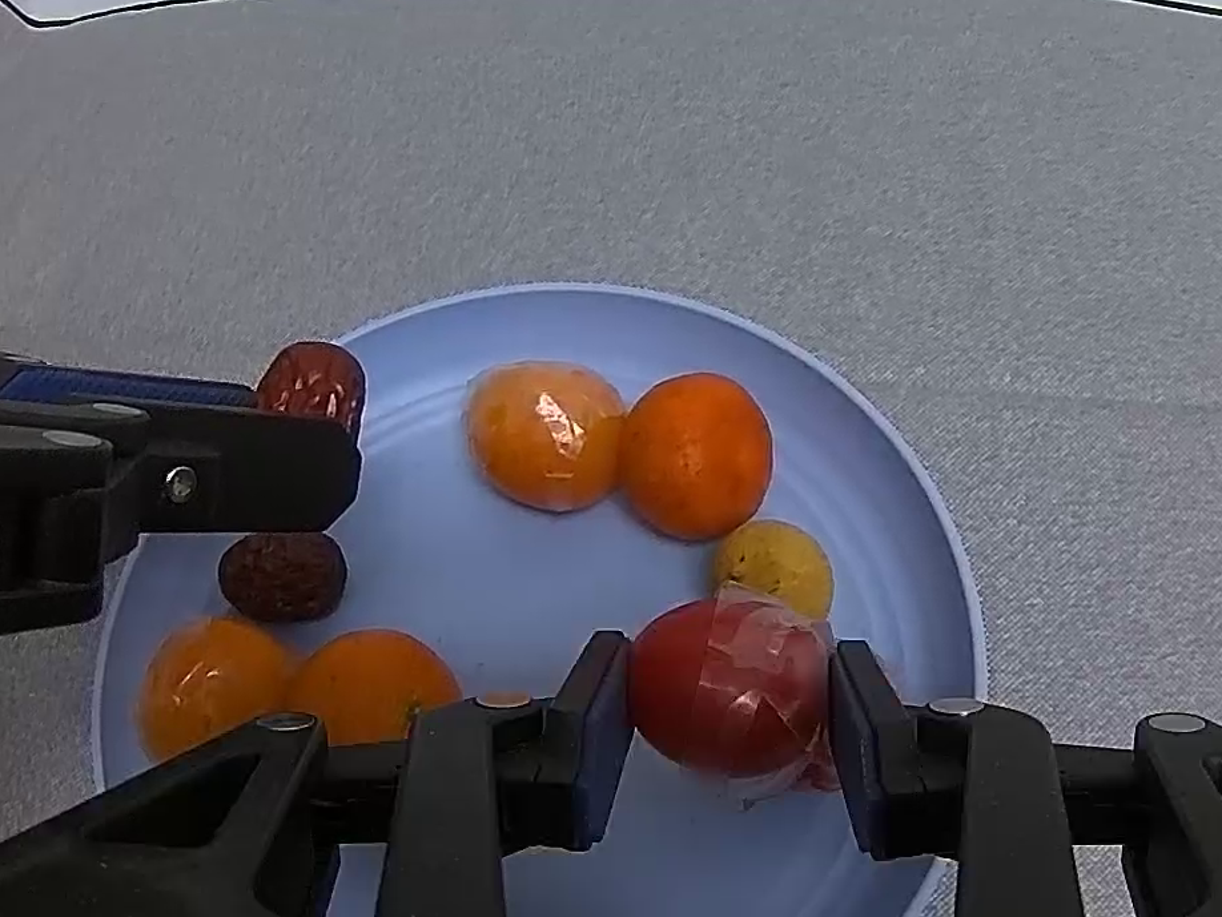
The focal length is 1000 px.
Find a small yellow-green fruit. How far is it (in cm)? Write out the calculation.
Position in the image: (775, 559)
Opposite edges: (718, 548), (832, 581)
Size in the image = sqrt((832 - 718)^2 + (581 - 548)^2) = 119 px
True size ≈ 2.5 cm
Distance from the camera = focal length * true size / size in the image = 1000 * 2.5 / 119 = 21.0 cm
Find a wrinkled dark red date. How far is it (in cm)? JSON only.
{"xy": [278, 578], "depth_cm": 21.6}
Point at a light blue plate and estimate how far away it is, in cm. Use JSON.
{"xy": [509, 590], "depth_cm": 23.3}
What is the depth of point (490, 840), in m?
0.07
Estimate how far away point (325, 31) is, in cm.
38.1
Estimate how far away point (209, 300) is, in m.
0.30
